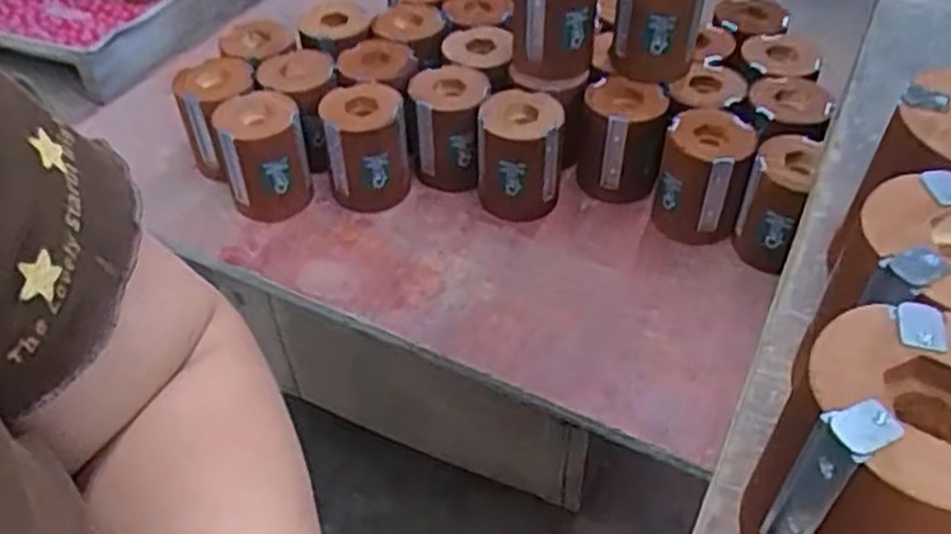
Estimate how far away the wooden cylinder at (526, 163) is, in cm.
79.5
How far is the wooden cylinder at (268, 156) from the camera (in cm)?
78.4
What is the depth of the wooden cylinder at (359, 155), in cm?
80.8
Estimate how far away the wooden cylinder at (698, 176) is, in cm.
77.4
